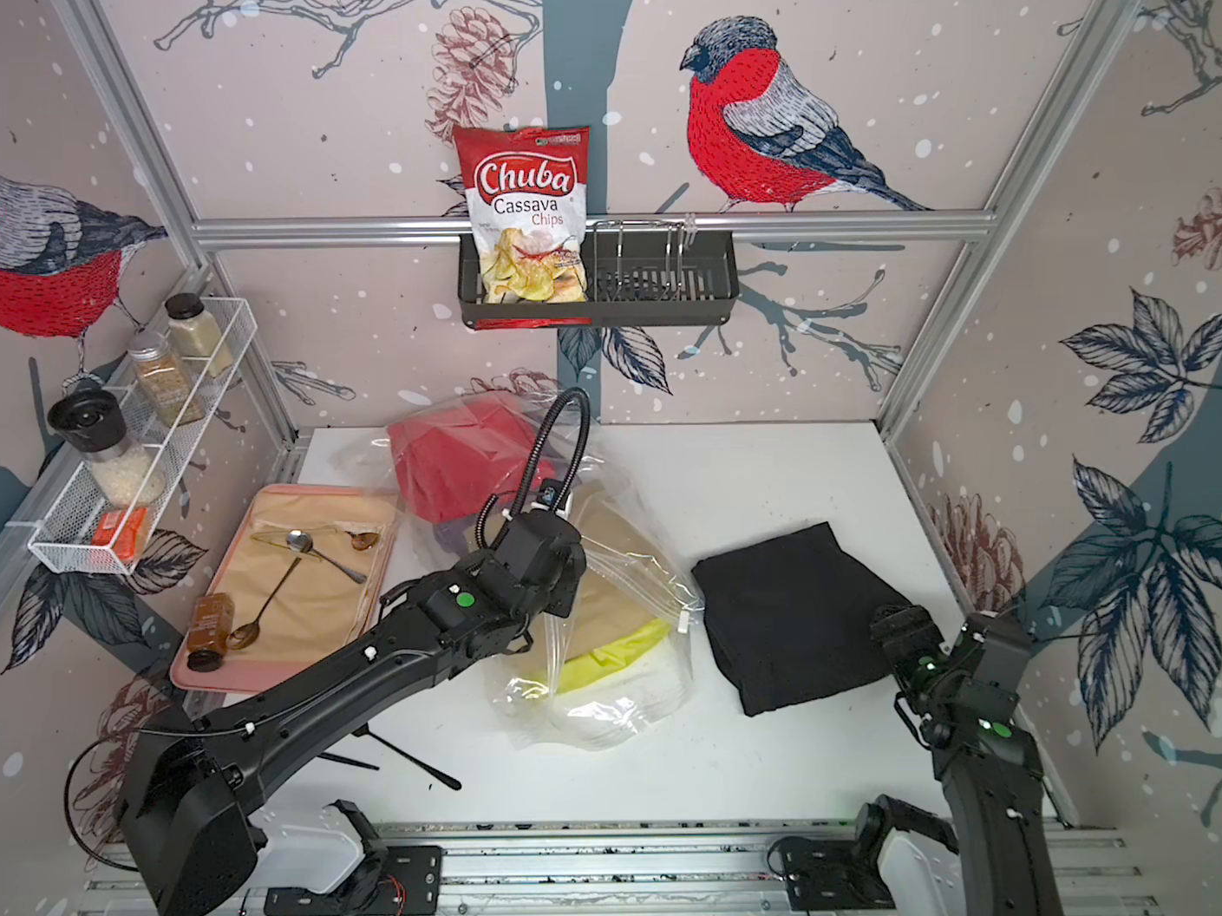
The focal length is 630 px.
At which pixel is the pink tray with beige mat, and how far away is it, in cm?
(304, 569), 102.7 cm
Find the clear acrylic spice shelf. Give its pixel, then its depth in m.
(104, 523), 0.686 m
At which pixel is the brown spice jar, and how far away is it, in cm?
(173, 394), 77.0 cm
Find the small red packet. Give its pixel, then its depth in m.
(119, 534), 0.641 m
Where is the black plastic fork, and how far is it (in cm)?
(454, 784), 82.3 cm
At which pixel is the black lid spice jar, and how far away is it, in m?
(93, 422), 0.648 m
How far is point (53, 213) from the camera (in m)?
0.723
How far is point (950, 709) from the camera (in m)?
0.606
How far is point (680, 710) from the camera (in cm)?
88.3
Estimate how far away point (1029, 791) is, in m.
0.530
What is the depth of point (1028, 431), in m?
0.909
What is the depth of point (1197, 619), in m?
0.678
